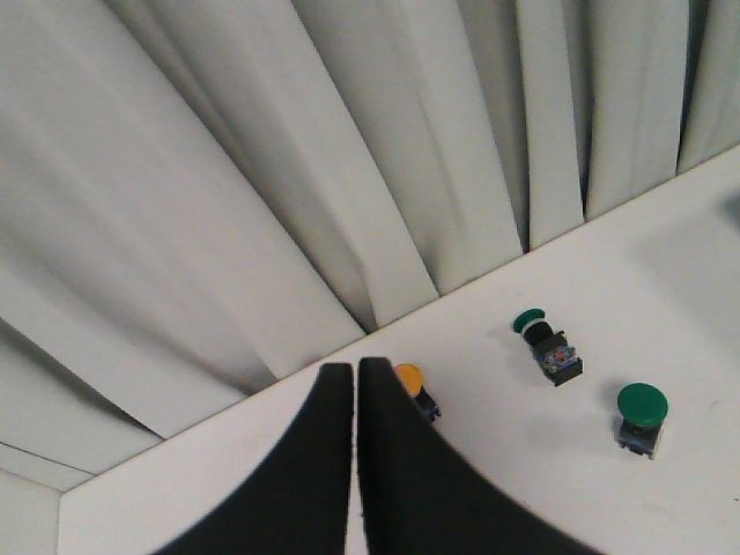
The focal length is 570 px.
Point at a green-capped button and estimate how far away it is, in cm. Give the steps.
Position in the image: (641, 401)
Opposite edges: (642, 383), (642, 426)
Apparent size = 426 - 383 = 43 px
Real size ≈ 3.6 cm
Distance from the camera = focal length · real size / apparent size = 570 · 3.6 / 43 = 47.7 cm
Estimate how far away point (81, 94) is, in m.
0.396
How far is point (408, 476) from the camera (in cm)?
7.3
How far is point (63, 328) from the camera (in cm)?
53.2
